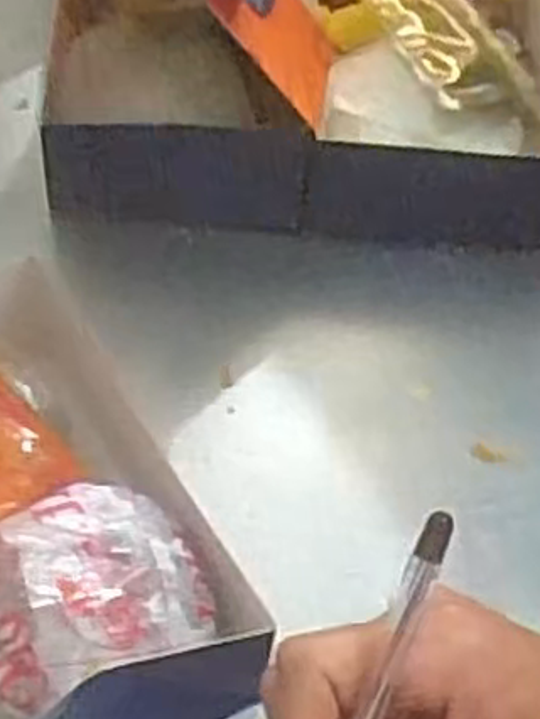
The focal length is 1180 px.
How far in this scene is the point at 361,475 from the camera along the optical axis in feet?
1.476

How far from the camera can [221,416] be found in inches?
17.93

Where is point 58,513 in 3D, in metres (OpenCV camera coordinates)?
(-0.066, 0.048, 0.361)

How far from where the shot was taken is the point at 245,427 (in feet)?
1.495

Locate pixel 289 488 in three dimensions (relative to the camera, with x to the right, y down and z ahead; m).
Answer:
(0.007, 0.049, 0.444)

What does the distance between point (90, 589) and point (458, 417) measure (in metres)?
0.185

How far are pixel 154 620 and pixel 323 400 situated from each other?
0.145 meters

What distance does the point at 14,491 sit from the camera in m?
0.383

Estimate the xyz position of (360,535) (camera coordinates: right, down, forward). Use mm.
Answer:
(34, 66, 438)

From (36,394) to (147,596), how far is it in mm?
102

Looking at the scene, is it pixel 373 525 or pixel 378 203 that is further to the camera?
pixel 378 203

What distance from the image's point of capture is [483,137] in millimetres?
499

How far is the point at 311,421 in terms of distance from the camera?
1.512ft

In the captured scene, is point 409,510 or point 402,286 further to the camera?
point 402,286

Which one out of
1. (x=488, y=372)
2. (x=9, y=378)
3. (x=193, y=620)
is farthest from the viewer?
(x=488, y=372)

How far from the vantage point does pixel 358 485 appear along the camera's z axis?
448 millimetres

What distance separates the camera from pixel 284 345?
0.482m

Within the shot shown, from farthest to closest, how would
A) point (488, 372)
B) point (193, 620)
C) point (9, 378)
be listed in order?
point (488, 372) → point (9, 378) → point (193, 620)

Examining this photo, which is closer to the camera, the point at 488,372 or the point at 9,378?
the point at 9,378

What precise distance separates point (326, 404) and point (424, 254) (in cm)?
9.1

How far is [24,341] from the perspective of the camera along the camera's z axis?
16.98 inches

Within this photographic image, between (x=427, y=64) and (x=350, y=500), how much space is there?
0.191 metres

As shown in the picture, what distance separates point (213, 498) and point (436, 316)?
13.6 centimetres
